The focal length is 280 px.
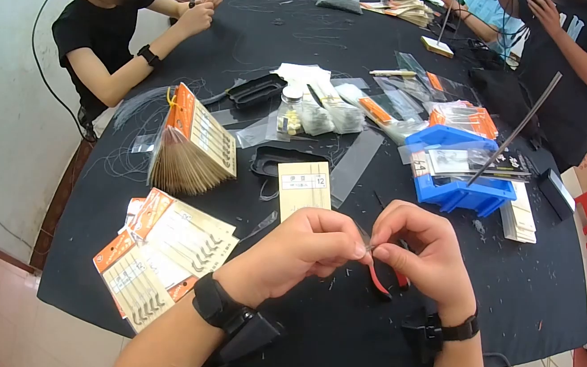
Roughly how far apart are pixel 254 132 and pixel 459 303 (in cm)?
38.4

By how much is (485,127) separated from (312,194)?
0.481 meters

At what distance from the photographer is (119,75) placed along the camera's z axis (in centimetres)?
48.0

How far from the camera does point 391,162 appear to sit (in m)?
0.443

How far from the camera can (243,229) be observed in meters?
0.356

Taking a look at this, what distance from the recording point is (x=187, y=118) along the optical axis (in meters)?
0.299

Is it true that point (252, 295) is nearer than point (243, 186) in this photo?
Yes

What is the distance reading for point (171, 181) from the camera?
35.3cm

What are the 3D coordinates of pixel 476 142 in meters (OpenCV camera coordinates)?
(0.317, -0.084, 0.398)

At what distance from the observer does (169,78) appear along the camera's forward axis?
1.712ft

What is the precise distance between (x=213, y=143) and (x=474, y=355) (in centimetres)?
42.0

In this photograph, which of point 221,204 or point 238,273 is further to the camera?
point 221,204

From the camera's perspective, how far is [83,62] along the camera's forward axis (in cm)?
44.3

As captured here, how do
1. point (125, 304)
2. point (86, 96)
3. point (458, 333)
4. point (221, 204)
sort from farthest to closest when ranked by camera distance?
point (86, 96)
point (221, 204)
point (125, 304)
point (458, 333)

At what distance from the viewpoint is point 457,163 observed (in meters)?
0.385

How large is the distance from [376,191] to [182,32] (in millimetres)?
505

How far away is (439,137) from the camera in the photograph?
40.9 centimetres

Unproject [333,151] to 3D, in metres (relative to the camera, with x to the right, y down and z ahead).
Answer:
(0.064, -0.053, 0.443)

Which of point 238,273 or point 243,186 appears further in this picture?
point 243,186

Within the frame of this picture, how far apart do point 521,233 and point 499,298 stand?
0.419 feet

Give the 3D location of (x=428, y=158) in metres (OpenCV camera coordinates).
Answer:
(0.215, -0.046, 0.403)

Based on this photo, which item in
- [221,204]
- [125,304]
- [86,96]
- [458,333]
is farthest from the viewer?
[86,96]

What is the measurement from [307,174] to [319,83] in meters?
0.243
